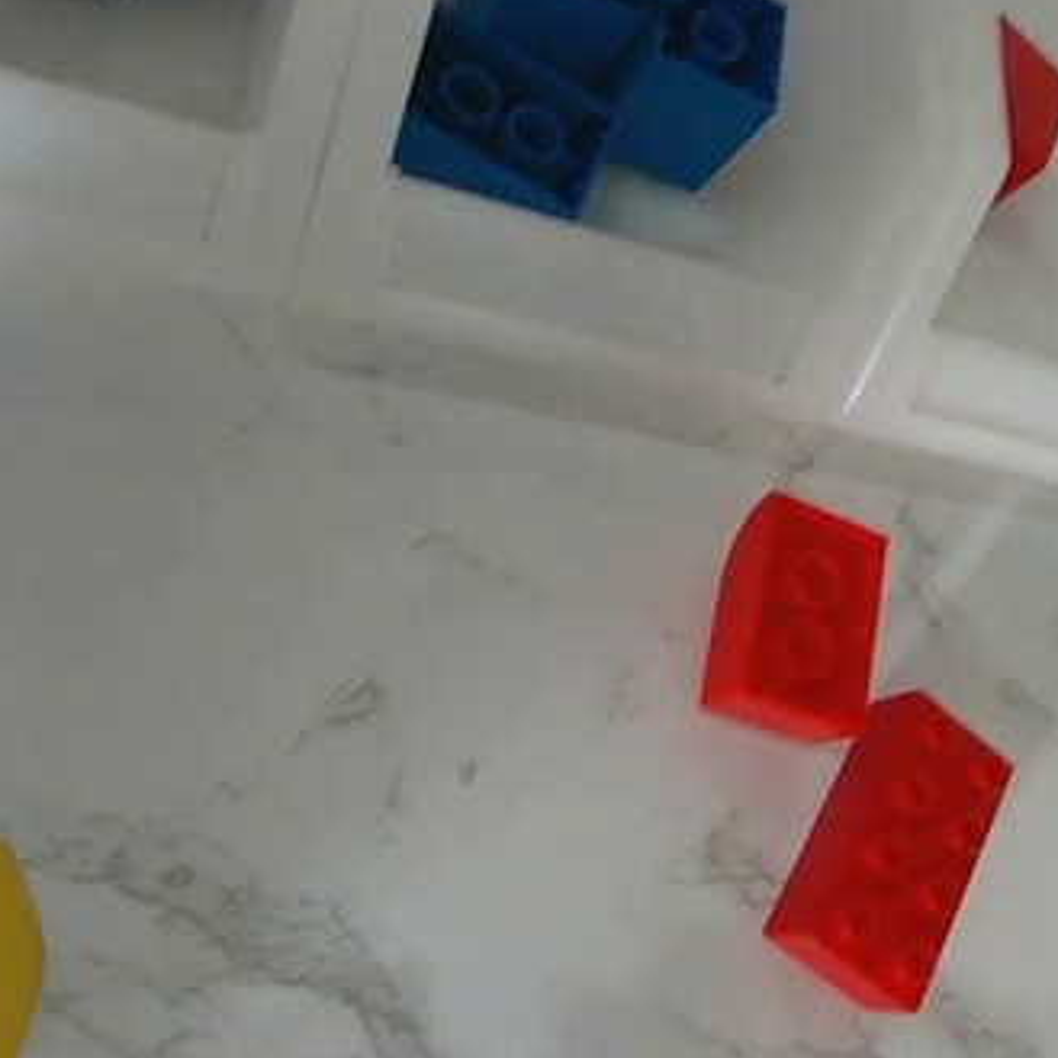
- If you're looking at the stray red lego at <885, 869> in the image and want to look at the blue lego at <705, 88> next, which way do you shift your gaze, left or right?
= left
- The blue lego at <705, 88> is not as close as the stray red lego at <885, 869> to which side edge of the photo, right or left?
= right
